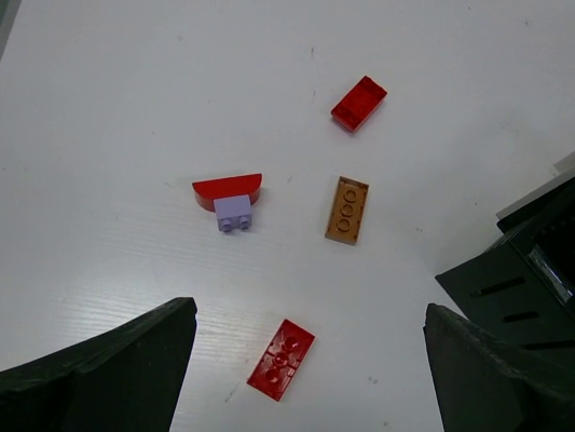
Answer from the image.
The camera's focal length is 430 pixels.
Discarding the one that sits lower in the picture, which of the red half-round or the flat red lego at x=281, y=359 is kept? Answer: the red half-round
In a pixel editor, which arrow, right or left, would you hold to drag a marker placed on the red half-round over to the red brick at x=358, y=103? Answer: right
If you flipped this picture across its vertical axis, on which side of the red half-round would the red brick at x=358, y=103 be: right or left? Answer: left
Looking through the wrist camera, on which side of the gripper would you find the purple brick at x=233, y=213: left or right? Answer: left
